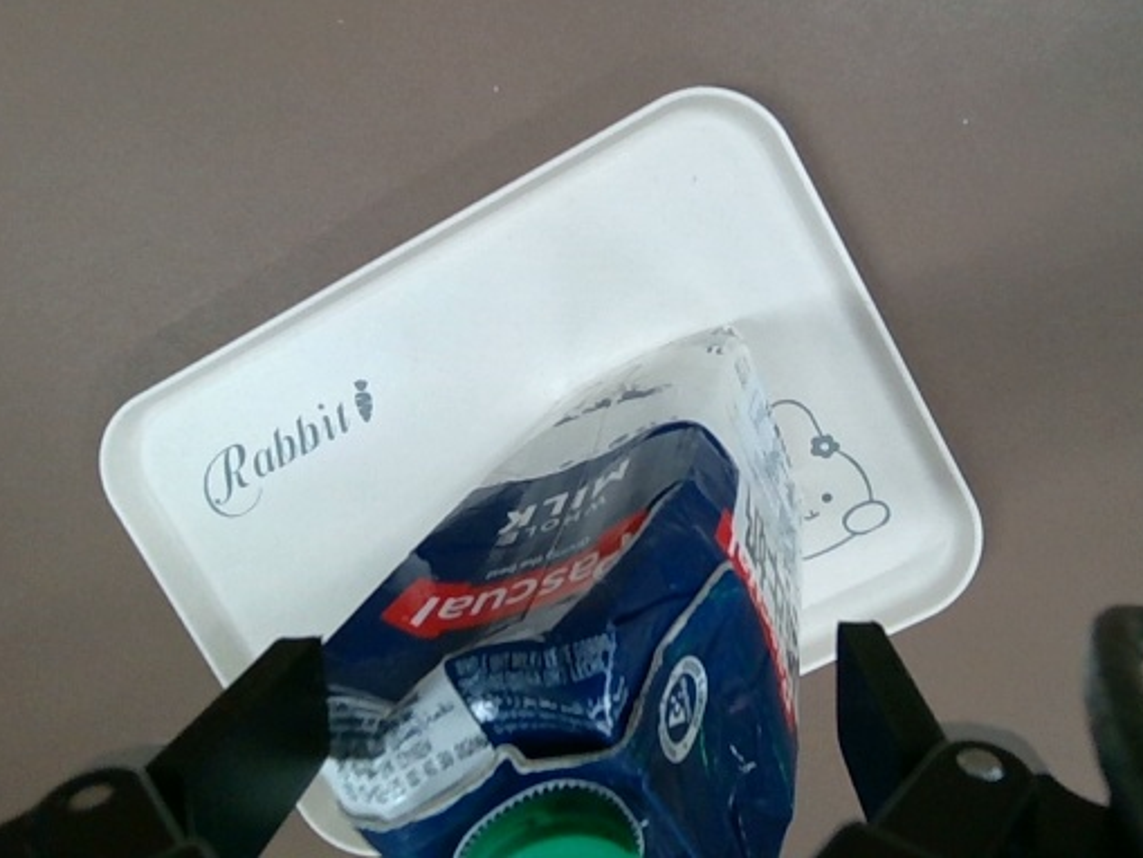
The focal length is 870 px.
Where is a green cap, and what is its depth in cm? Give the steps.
Location: (567, 818)
Edge pixels: (486, 819), (632, 819)
Span in the image = 632 - 486 = 146 px
Actual span: about 2.1 cm
Distance from the camera = focal length * actual span / span in the image = 870 * 2.1 / 146 = 12.5 cm
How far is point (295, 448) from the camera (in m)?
0.342
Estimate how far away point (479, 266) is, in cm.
32.8
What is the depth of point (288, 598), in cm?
35.1
